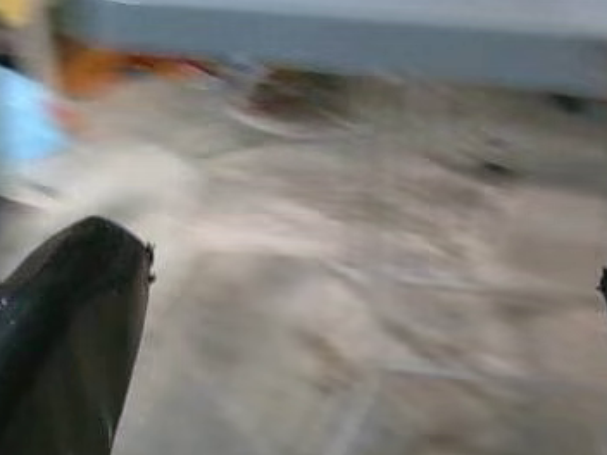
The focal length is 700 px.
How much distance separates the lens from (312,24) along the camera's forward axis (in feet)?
1.645

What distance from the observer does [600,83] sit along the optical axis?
0.465 m

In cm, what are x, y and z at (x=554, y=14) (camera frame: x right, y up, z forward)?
(17.0, 14.4, 47.3)

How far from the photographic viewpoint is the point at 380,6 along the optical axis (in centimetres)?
50.7

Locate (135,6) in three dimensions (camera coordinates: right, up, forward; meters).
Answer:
(-0.126, 0.166, 0.529)

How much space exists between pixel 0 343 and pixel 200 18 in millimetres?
487

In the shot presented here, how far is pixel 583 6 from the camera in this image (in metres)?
0.491

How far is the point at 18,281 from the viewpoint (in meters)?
0.077

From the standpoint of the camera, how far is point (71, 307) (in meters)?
0.073

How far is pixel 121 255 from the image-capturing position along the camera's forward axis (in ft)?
0.282

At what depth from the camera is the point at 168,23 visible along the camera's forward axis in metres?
0.528

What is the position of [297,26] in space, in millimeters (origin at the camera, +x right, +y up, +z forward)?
(-5, 144, 505)

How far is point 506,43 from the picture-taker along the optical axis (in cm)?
47.0
